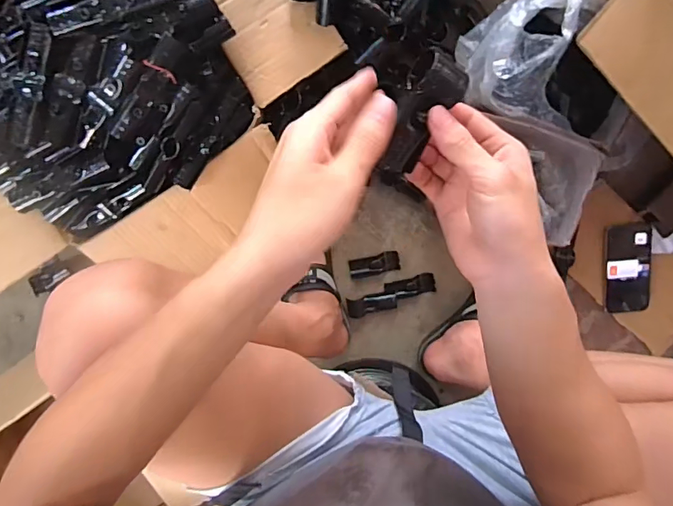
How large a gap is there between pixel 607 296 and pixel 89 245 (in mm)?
789

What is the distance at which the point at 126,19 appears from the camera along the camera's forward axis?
50.1 cm

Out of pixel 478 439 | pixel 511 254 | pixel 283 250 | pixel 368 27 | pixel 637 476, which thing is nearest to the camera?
pixel 283 250

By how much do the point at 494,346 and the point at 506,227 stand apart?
0.11 meters

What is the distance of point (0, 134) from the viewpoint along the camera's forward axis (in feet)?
1.71

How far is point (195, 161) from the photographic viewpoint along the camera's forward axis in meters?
0.57

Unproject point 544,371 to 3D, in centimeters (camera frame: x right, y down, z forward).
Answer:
(15.8, 9.0, 35.0)

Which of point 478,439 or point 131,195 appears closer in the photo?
point 478,439

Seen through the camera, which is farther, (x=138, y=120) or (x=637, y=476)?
(x=138, y=120)

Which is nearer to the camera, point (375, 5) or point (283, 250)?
point (283, 250)

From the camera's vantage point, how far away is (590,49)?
569mm

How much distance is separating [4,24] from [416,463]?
661mm

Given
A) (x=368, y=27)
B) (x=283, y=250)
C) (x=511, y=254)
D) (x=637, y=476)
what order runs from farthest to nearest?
(x=368, y=27)
(x=637, y=476)
(x=511, y=254)
(x=283, y=250)

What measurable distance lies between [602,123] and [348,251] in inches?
17.01

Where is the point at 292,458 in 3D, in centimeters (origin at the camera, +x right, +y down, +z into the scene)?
(-4.6, 21.1, 47.5)

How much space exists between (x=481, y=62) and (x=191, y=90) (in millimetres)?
389

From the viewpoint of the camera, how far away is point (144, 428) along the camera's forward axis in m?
0.29

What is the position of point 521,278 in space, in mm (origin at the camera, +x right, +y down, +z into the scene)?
(129, 18, 322)

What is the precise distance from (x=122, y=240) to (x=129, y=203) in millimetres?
52

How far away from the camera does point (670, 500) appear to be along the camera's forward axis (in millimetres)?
404

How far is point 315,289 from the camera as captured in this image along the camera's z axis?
68.5cm

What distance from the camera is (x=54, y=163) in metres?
0.55

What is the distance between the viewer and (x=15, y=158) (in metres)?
0.55
